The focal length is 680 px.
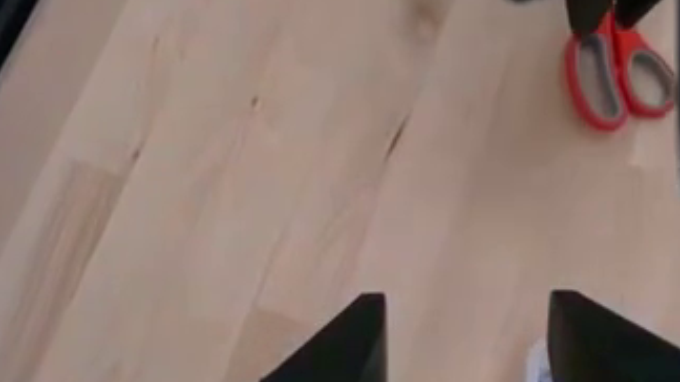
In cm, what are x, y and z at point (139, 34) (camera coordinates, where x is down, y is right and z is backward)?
(-9.6, -12.2, -43.3)

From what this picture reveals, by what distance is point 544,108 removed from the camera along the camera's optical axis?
430 mm

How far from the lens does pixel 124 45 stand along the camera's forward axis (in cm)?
43.1

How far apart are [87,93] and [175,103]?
52 millimetres

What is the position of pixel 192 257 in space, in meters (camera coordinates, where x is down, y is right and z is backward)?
(0.039, -0.084, -0.400)

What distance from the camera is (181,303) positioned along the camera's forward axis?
1.291 feet

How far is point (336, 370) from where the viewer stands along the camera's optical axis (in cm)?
7.6

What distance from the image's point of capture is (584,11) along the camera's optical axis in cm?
32.8

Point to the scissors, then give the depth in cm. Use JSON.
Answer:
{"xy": [613, 76], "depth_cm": 43.2}

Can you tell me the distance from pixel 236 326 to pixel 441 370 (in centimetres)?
12.1

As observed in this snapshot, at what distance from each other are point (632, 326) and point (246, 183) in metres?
0.34

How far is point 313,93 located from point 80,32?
0.480 feet

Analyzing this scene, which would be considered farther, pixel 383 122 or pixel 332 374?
pixel 383 122

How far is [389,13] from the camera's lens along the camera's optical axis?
44.2 cm

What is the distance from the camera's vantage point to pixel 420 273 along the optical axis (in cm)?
40.1

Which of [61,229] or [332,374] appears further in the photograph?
[61,229]

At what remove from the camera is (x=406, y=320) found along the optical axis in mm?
394

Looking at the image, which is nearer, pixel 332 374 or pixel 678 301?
pixel 332 374
